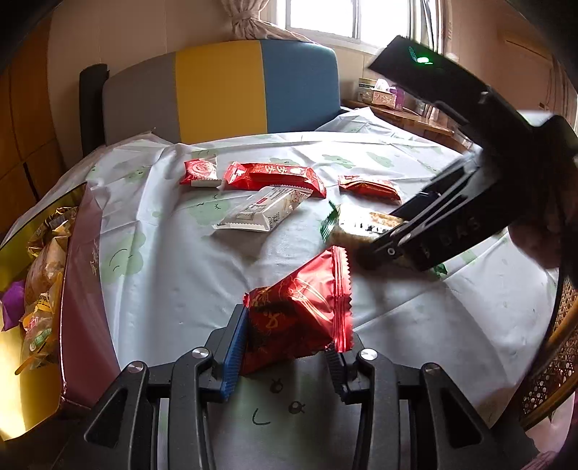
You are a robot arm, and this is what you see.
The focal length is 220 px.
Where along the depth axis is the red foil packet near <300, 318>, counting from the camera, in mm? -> roughly 85 mm
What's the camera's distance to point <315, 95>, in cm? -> roughly 81.9 cm
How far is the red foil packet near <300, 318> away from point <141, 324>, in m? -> roughly 0.107 m
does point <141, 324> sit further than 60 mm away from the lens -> yes
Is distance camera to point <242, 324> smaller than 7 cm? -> no
